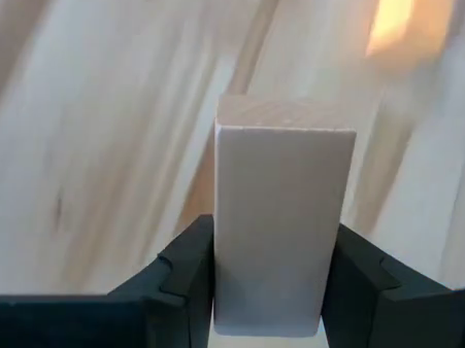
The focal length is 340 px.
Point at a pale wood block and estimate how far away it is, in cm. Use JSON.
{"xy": [285, 151], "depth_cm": 7.2}
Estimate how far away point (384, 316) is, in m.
0.062
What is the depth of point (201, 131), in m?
0.174
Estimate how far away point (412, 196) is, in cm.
22.4
